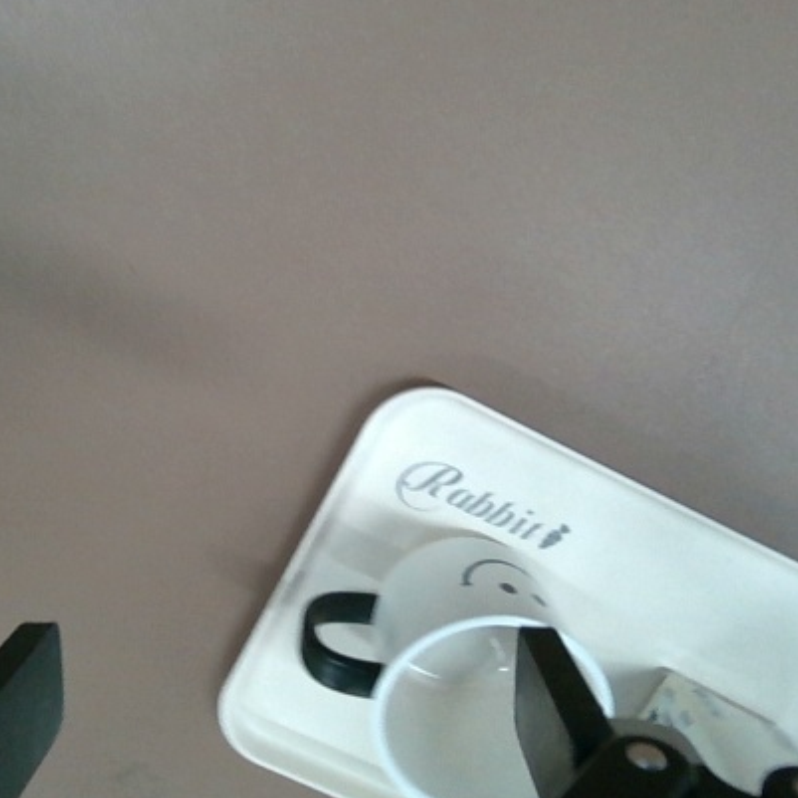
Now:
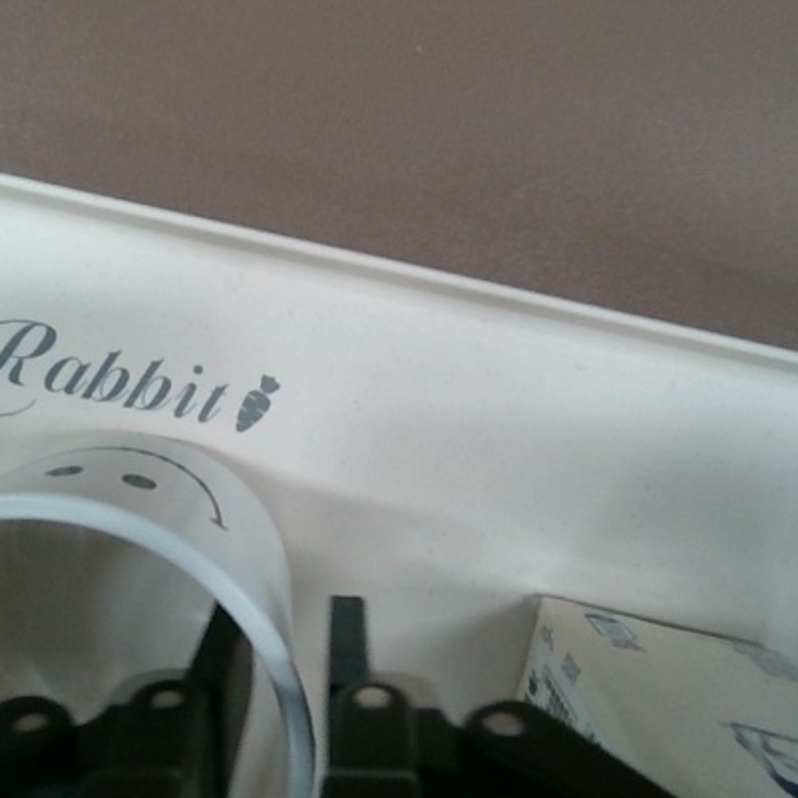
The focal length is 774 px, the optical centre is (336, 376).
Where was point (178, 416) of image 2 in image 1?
[510, 533]
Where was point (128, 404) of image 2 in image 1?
[487, 520]
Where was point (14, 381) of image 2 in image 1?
[432, 494]
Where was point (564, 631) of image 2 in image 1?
[681, 695]
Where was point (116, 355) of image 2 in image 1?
[490, 494]
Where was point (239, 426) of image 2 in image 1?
[541, 545]
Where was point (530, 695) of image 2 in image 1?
[650, 720]
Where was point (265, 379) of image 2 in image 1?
[563, 526]
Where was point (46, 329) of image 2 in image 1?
[457, 472]
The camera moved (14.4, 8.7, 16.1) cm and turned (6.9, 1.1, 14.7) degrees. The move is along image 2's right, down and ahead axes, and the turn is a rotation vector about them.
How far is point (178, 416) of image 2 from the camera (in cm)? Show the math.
Same point in image 1: (510, 533)
Lens distortion: small
Corrected for the turn = (510, 533) rotated by (-6.9, -1.1, -14.7) degrees = (546, 582)
Shift in x = 546 - 178 = 368 px
Pixels from centre = 546 - 336 = 210 px
Depth = (focal length * move right - pixels from centre * move ahead) / shift = (774 * 14.4 - 210 * 16.1) / 368 = (11145.6 - 3381) / 368 = 7764.6 / 368 = 21.1 cm
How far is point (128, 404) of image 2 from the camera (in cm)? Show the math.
Same point in image 1: (487, 520)
Lens distortion: small
Corrected for the turn = (487, 520) rotated by (-6.9, -1.1, -14.7) degrees = (520, 574)
Shift in x = 520 - 128 = 392 px
Pixels from centre = 520 - 336 = 184 px
Depth = (focal length * move right - pixels from centre * move ahead) / shift = (774 * 14.4 - 184 * 16.1) / 392 = (11145.6 - 2962.4) / 392 = 8183.2 / 392 = 20.9 cm
